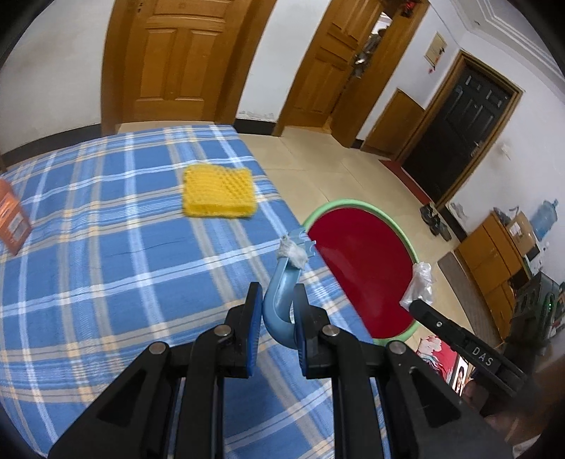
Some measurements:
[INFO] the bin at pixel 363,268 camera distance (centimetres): 45
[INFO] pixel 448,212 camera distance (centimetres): 199
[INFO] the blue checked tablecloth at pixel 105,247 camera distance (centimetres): 16
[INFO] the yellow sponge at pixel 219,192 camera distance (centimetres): 23
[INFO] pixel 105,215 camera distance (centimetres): 18
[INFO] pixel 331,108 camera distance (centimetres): 212
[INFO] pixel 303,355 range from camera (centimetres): 7
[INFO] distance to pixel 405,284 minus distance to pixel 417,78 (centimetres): -122
